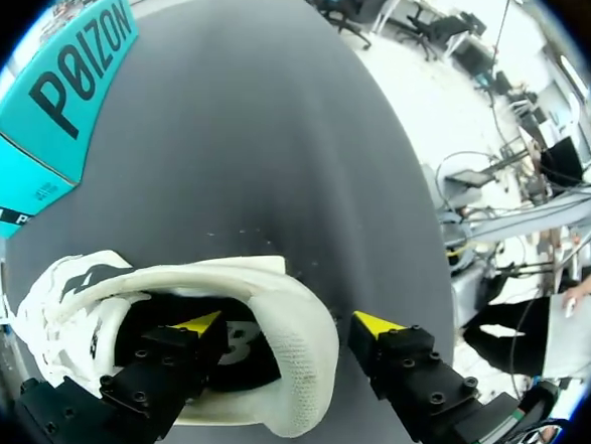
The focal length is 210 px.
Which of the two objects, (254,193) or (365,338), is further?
(254,193)

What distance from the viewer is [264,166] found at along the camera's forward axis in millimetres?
181

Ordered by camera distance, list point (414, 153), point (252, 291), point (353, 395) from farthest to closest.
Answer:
point (414, 153) → point (353, 395) → point (252, 291)

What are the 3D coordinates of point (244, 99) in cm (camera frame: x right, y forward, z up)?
(-5.4, 19.6, 13.3)

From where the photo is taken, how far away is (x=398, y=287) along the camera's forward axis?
17.6cm

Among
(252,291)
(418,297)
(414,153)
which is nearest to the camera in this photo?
(252,291)

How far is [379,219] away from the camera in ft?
0.617

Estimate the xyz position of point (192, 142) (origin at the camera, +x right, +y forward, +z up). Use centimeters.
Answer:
(-9.6, 17.5, 7.7)

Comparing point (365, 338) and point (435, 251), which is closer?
point (365, 338)

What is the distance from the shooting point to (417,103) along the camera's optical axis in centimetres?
138.0

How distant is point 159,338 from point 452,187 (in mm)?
1060

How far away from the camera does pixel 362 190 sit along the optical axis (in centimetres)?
19.2

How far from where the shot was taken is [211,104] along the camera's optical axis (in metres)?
0.189

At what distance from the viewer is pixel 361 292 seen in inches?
6.66

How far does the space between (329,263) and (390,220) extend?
0.245ft

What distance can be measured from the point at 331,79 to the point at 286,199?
0.183 metres

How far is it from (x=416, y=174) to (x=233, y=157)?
196 mm

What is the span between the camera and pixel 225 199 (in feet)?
0.551

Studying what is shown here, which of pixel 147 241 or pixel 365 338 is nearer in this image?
pixel 365 338

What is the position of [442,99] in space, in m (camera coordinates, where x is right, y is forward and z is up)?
(1.515, 1.528, 1.291)

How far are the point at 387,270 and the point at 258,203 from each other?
0.128 metres

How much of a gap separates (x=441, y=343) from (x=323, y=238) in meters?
0.191

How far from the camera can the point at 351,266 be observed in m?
0.173
